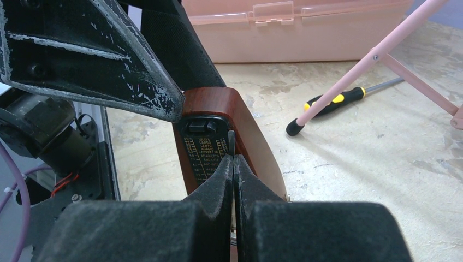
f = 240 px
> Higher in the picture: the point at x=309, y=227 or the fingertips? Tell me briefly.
The fingertips are higher in the picture.
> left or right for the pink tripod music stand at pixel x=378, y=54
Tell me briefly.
Right!
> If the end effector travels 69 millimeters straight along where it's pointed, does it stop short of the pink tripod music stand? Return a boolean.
true
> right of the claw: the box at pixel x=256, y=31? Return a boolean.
true
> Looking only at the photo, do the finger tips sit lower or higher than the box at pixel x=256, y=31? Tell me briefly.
The finger tips are lower in the photo.
